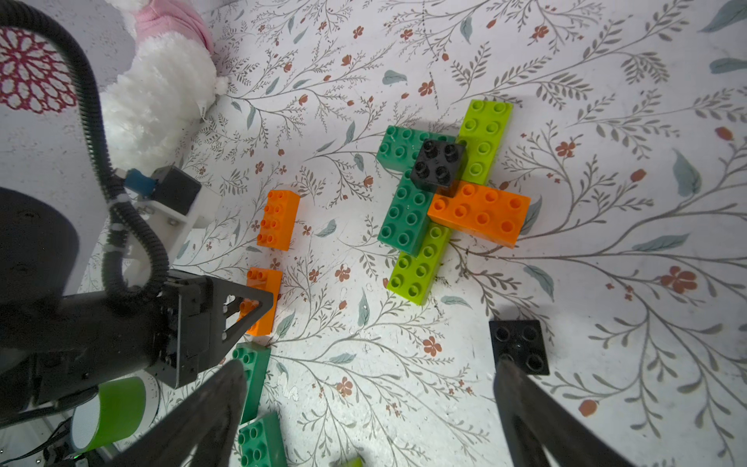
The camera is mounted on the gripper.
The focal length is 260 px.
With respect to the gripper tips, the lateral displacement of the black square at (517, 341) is 99 millimeters to the right.
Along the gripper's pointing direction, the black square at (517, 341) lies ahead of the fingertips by 65 millimeters.
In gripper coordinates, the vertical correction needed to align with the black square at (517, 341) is 55 millimeters down.
